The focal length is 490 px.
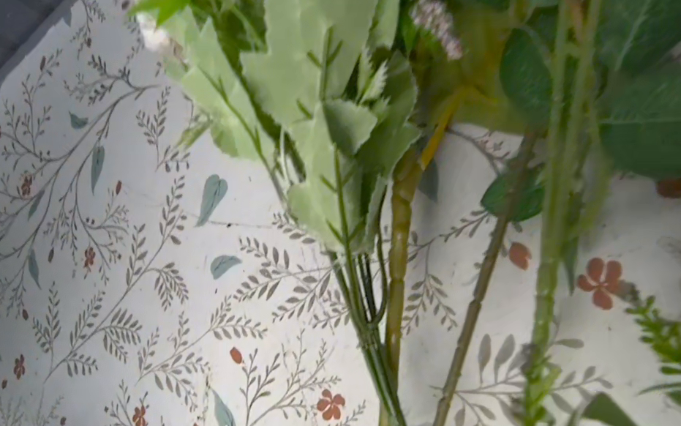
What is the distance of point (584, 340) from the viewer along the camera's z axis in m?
0.18

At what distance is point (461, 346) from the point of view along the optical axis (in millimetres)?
168

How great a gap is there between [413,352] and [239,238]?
4.62 inches

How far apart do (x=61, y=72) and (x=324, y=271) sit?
292 mm

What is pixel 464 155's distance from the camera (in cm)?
21.5

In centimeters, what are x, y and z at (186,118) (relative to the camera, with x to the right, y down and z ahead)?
(-9.5, -5.3, 31.5)

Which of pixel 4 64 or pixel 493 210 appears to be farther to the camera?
pixel 4 64

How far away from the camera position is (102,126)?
14.19 inches

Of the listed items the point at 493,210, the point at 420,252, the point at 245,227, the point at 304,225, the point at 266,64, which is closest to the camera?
the point at 266,64

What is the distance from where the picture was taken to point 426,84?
0.630 ft

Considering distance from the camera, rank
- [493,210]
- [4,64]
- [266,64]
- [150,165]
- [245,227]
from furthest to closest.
[4,64], [150,165], [245,227], [493,210], [266,64]

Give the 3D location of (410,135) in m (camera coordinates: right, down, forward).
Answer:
(0.024, -0.024, 0.170)

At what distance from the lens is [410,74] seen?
0.562 feet

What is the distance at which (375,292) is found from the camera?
0.654 ft

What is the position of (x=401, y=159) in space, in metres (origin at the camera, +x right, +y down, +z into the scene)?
(0.022, -0.018, 0.185)

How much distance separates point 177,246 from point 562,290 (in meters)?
0.22

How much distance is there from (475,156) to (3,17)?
1.475ft

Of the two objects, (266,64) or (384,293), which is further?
(384,293)

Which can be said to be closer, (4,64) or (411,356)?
(411,356)

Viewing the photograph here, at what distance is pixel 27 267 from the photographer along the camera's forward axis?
0.38m

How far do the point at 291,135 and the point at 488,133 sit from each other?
9.2 centimetres

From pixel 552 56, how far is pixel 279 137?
95 mm

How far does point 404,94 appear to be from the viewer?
173 mm
